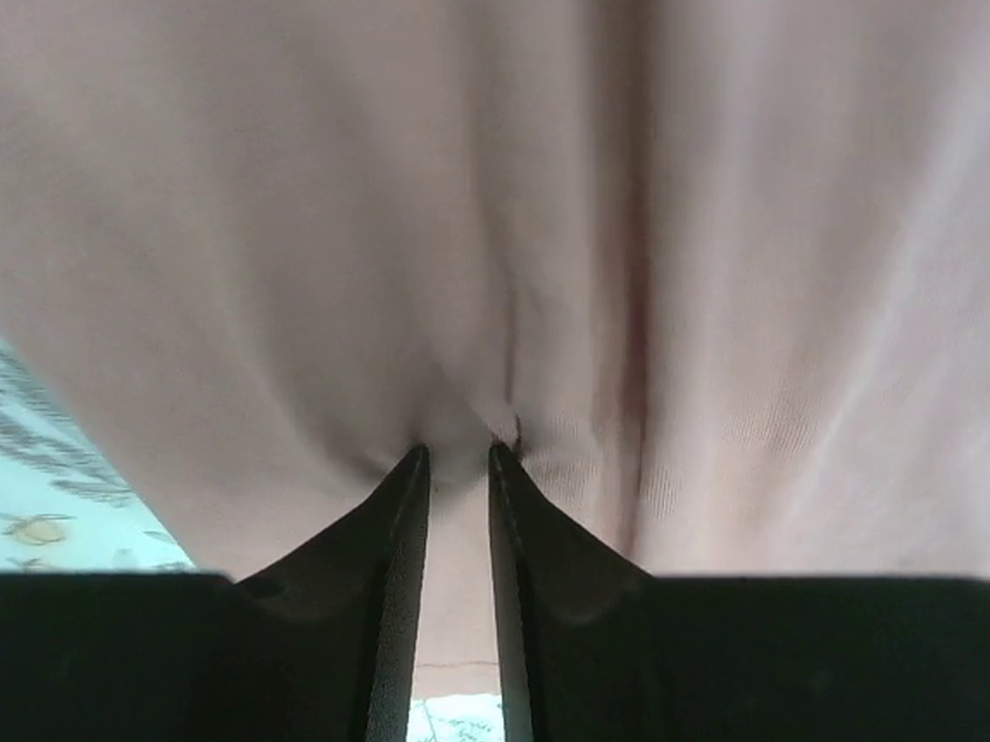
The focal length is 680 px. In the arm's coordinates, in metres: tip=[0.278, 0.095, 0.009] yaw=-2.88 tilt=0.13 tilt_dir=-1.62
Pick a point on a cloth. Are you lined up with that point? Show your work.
Cloth: pixel (306, 214)
Where the gripper would land: (454, 448)
Offset right in the picture ≈ -0.024 m
Offset up in the picture ≈ 0.057 m
Picture right, in the arm's axes = (cos(yaw), sin(yaw)) = (cos(-2.88), sin(-2.88)) = (-0.966, -0.259)
Picture up, in the arm's axes = (-sin(yaw), cos(yaw)) = (0.259, -0.966)
Move = offset right · picture right + offset up · picture up = -0.024 · (-0.966, -0.259) + 0.057 · (0.259, -0.966) = (0.038, -0.049) m
Target = tip + move = (0.278, 0.095) + (0.038, -0.049) = (0.316, 0.046) m
Length of the move = √(0.038² + (-0.049)²) = 0.062 m
Lined up (within 0.02 m)? 0.062 ≥ 0.02, so no
